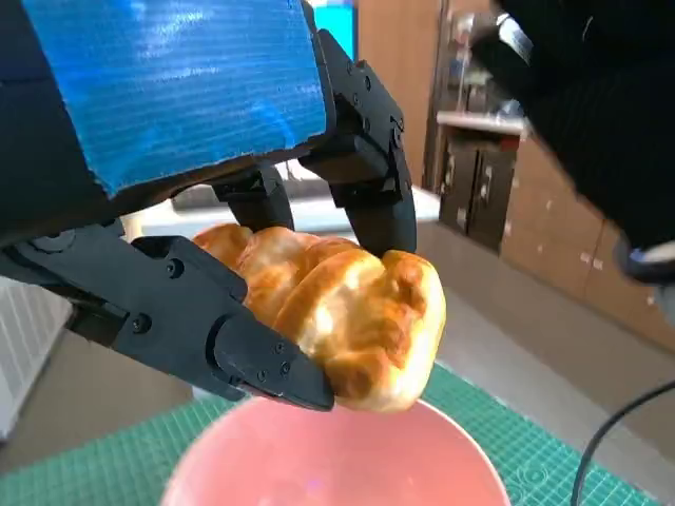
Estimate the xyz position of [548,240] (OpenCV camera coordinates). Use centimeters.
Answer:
(112.1, -7.8, 216.6)

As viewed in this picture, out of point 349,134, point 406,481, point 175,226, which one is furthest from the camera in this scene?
point 175,226

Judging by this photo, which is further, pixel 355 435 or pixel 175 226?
pixel 175 226

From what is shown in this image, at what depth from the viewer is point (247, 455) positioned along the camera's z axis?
11.32 inches

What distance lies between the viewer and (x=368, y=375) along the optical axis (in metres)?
0.13

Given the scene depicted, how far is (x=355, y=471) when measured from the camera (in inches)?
12.27

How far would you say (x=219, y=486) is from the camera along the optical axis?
26.1 centimetres

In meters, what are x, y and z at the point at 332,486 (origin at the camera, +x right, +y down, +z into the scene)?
(-0.003, 0.174, 0.309)

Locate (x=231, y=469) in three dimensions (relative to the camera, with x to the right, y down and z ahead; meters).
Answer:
(-0.070, 0.143, 0.274)

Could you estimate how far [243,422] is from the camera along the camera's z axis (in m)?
0.29

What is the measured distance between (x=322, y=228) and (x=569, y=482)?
630 millimetres

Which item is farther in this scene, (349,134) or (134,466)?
(134,466)

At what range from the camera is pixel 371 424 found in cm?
31.4

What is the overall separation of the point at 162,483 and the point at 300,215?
0.58 meters

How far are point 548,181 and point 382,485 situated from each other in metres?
2.21

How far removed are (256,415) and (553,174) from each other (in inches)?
88.20

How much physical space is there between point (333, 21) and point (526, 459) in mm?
1126

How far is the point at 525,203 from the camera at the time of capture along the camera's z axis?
7.539ft

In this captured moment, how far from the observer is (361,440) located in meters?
0.32

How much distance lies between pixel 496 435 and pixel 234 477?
24.5 cm

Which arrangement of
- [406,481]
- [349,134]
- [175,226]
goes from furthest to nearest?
[175,226] → [406,481] → [349,134]

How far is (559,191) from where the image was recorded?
82.34 inches

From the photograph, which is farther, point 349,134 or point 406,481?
point 406,481
